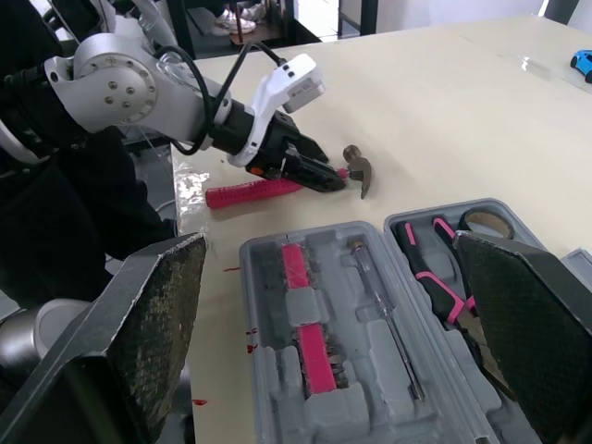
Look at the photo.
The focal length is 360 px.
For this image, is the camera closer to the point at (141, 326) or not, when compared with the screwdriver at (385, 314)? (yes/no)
Yes.
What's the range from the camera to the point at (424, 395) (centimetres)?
I'd estimate 22.4 cm.
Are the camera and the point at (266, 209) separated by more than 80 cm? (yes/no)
No.
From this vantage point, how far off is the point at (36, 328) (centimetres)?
About 33.5 cm from the camera.
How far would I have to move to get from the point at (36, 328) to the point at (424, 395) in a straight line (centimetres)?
Approximately 34.0 cm.
